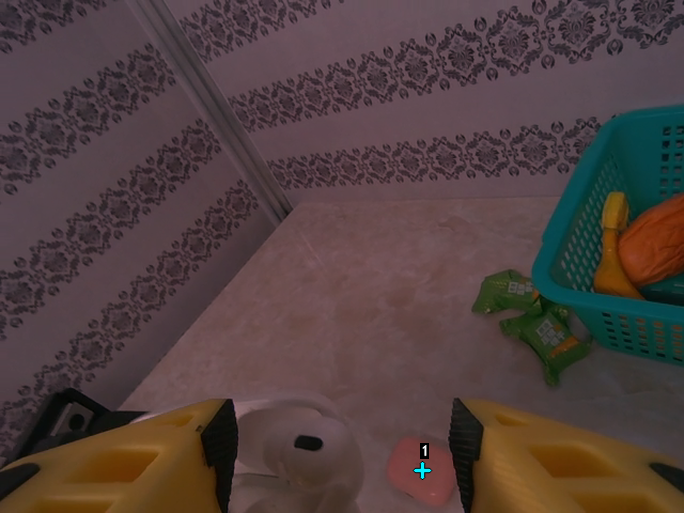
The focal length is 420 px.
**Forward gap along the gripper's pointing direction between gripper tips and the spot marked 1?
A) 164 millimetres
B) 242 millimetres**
A)

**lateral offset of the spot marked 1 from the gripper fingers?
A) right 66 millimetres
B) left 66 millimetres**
A)

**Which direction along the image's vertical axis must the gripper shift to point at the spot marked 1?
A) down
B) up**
A)

